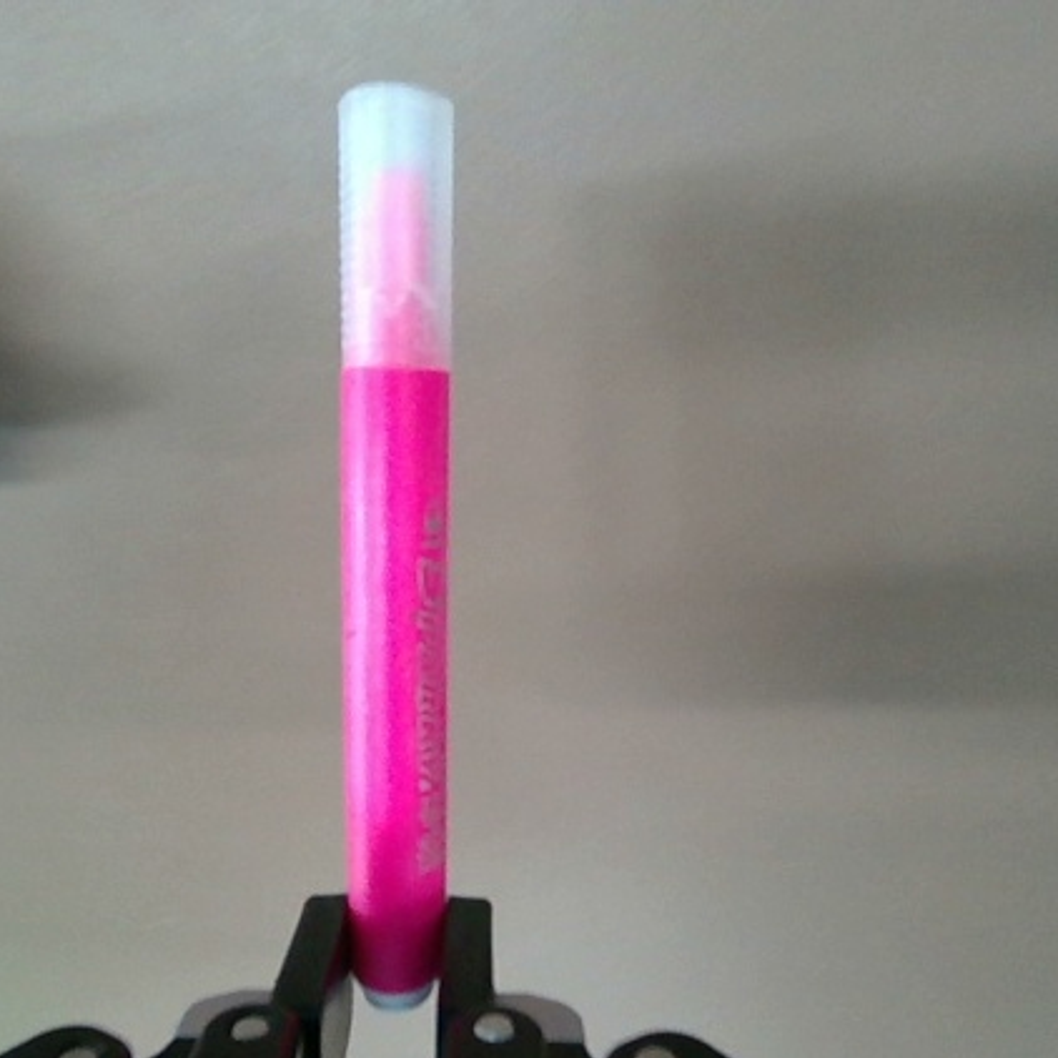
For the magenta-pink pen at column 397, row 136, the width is 1.4 cm.
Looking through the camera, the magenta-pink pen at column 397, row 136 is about 12.0 cm away.
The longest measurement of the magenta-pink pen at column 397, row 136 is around 12.5 cm.
